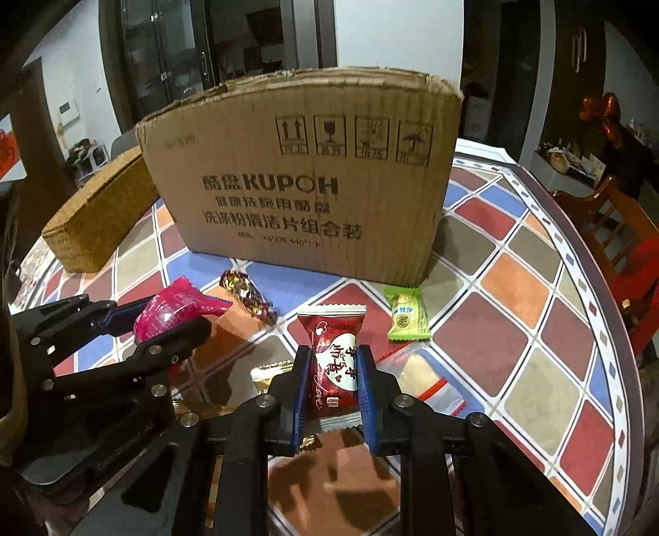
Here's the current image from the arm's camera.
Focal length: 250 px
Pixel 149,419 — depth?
0.064 m
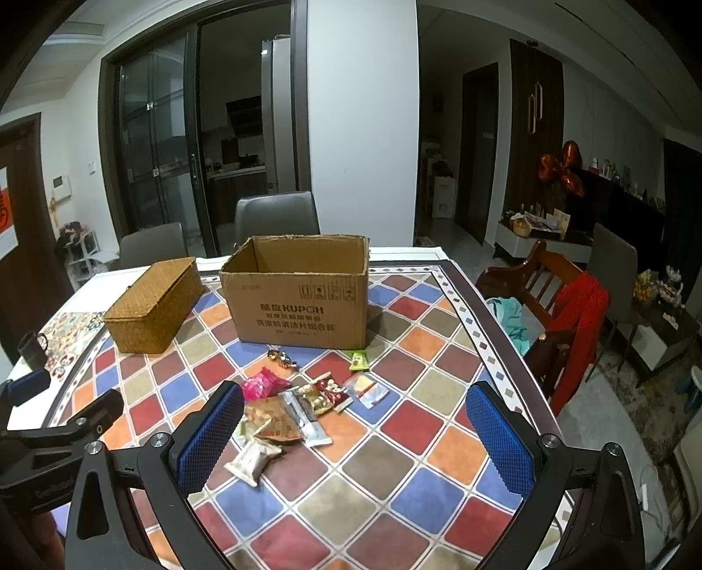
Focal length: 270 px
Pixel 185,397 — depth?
0.361 m
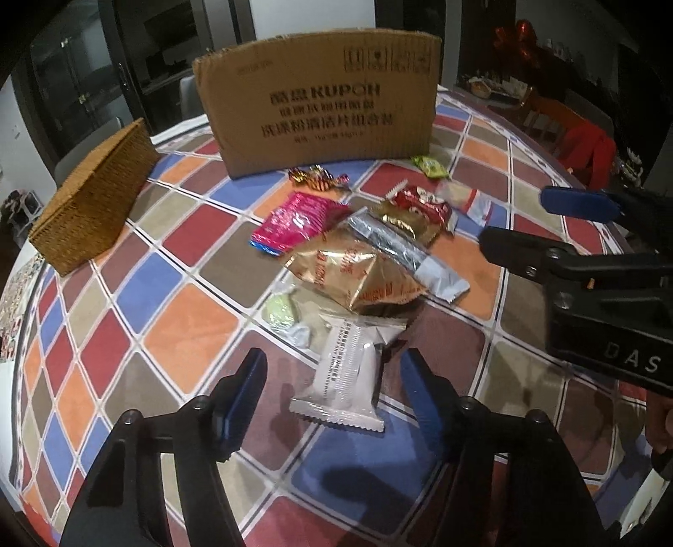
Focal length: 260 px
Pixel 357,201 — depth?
0.228 m
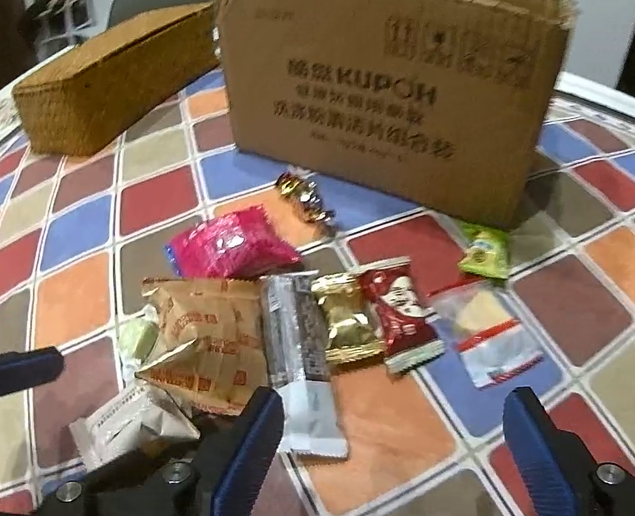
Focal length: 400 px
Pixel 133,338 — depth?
0.208 m
